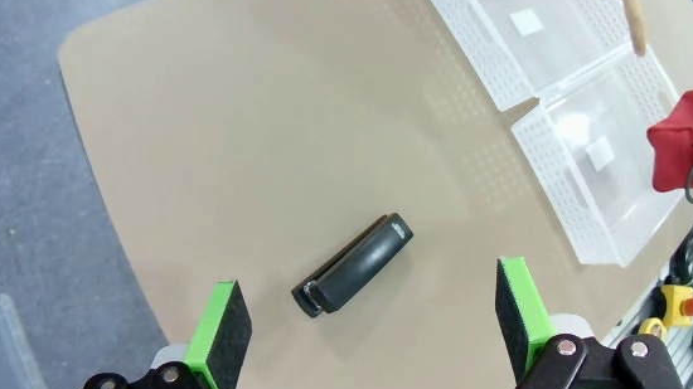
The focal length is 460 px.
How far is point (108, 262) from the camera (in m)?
1.144
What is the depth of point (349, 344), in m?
0.402
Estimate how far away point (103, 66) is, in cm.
41.8
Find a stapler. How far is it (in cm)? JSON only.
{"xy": [353, 264], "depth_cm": 37.8}
